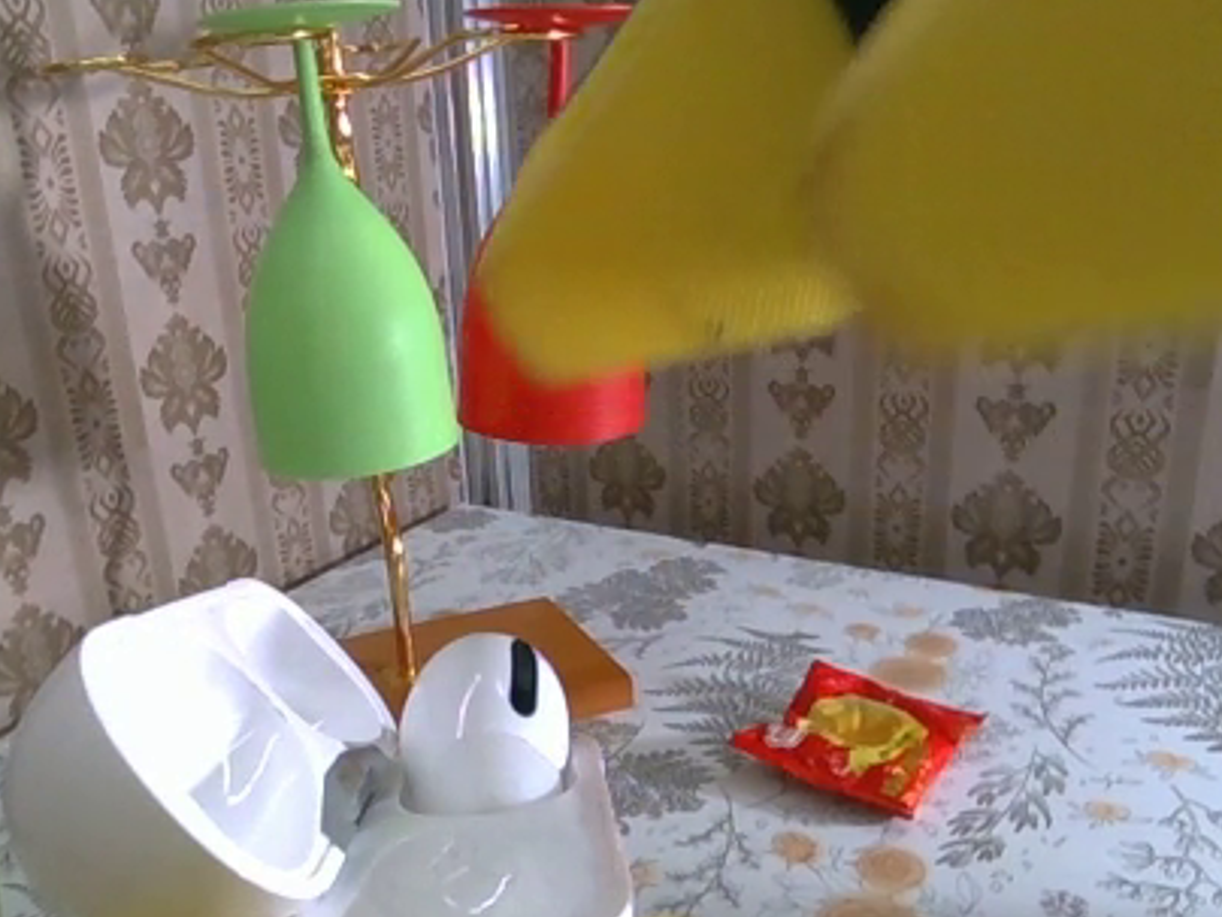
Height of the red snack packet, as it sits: 0.8 inches.
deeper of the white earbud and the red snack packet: The red snack packet.
